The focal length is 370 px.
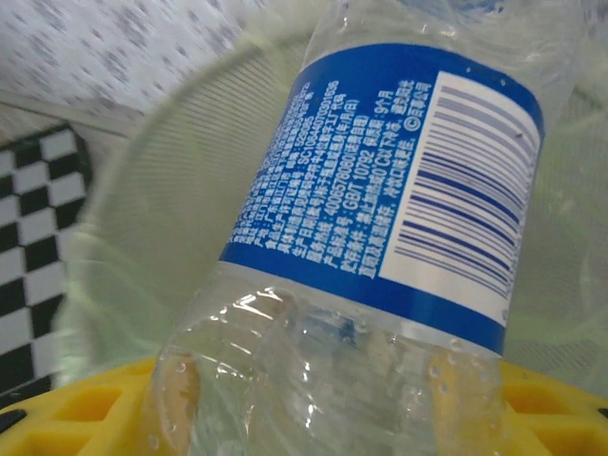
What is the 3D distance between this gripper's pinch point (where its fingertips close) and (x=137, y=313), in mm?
97

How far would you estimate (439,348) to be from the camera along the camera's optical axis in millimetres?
69

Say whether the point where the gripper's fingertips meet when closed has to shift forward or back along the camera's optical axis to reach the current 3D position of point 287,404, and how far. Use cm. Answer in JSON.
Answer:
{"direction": "back", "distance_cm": 2.6}

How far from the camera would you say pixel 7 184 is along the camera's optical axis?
1.540 feet

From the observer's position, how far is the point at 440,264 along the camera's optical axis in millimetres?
71

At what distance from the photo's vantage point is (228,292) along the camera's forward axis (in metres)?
0.07

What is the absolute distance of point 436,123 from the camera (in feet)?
0.25

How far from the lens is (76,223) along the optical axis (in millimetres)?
439

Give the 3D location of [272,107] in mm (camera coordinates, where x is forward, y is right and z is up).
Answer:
(226, -20, 74)

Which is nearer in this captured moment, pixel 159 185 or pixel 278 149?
pixel 278 149

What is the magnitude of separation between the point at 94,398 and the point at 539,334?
0.23m

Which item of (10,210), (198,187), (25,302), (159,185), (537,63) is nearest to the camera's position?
(537,63)

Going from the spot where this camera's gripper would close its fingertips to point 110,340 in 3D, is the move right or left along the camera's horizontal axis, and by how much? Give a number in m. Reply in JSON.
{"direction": "left", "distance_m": 0.073}

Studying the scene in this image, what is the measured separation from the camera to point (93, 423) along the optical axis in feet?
0.20

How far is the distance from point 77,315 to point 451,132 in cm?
14.0

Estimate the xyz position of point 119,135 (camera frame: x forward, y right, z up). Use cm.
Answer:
(55.8, -28.2, 14.1)

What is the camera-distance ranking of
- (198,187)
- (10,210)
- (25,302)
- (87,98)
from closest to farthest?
(198,187)
(25,302)
(10,210)
(87,98)

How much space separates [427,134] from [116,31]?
47.8 centimetres

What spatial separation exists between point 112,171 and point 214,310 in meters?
0.13

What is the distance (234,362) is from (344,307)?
23mm

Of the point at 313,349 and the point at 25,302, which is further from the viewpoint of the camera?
the point at 25,302

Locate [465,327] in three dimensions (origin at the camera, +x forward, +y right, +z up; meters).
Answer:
(0.070, 0.030, -0.019)

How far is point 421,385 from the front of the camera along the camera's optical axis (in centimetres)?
6.6

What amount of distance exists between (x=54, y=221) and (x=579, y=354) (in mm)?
513

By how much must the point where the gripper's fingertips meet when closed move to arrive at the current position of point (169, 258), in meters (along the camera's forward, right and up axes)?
(0.106, -0.074, 0.019)

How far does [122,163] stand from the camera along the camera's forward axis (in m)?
0.17

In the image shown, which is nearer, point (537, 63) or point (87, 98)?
point (537, 63)
